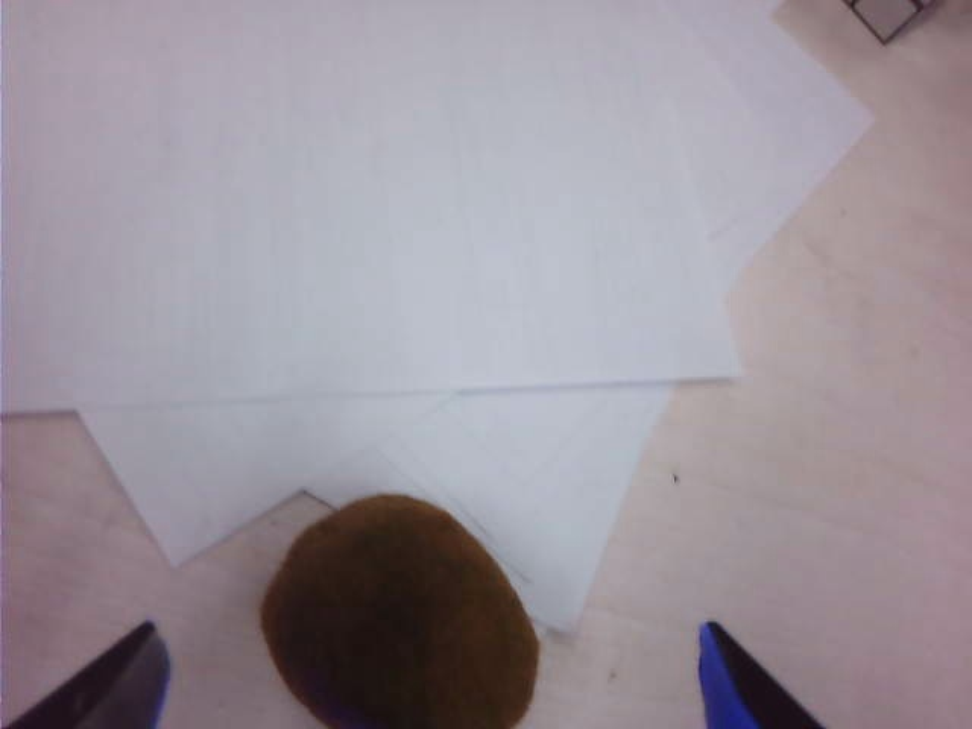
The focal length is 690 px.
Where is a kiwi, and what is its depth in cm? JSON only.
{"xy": [398, 614], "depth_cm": 15.4}
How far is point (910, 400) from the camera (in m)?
0.294
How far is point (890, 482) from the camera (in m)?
0.275
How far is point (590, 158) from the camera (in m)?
0.286
